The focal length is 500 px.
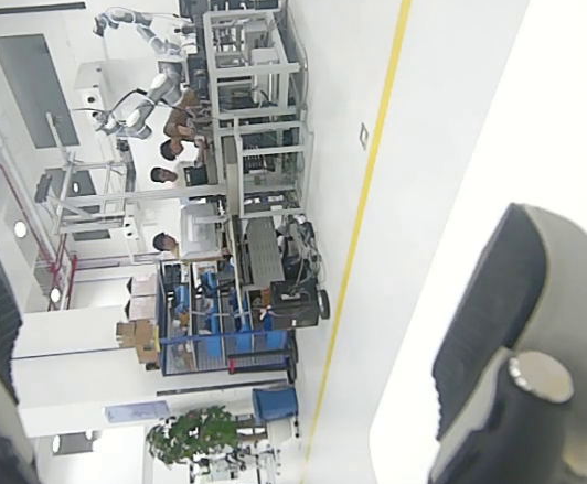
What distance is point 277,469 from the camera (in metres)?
6.827

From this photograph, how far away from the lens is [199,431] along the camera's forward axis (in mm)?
6035

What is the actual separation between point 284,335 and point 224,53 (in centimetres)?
325.7

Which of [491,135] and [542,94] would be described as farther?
[491,135]

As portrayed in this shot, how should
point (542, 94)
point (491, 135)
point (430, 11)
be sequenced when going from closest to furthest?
point (542, 94), point (491, 135), point (430, 11)

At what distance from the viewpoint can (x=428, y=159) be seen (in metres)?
2.130

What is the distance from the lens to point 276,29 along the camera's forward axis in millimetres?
3902

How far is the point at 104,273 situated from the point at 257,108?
172.30 inches

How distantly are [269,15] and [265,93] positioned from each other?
640 mm

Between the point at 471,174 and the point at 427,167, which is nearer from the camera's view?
the point at 471,174

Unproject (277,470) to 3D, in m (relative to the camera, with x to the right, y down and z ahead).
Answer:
(-0.271, 3.016, 6.828)

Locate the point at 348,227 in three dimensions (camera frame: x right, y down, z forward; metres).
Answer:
(0.334, -0.112, 3.327)

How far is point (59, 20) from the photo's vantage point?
19.541ft

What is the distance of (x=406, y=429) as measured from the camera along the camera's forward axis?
69.5 cm

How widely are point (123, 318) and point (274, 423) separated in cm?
228.3

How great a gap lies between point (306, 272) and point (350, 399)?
1.138 metres

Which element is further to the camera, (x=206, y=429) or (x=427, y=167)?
(x=206, y=429)

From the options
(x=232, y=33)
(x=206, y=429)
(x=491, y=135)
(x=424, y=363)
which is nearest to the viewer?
(x=491, y=135)

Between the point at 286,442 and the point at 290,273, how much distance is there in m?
2.899

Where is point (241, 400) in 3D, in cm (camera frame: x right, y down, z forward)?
(-69.1, 192.6, 617.6)

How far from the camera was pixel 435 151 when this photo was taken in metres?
2.048

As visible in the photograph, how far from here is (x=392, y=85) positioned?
2.396 m

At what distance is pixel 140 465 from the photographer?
735.2 cm
